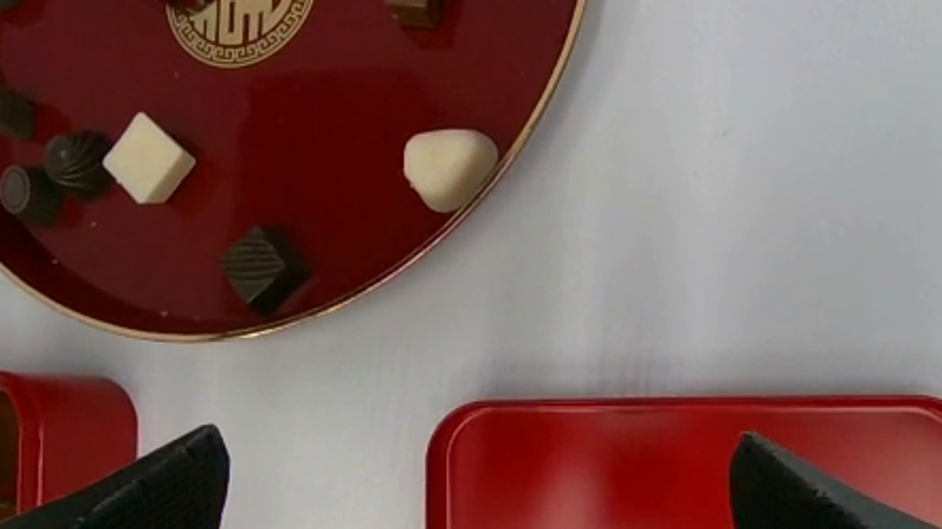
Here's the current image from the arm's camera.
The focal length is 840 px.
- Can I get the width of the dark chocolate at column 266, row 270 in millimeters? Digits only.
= 29
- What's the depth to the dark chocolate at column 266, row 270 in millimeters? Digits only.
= 312
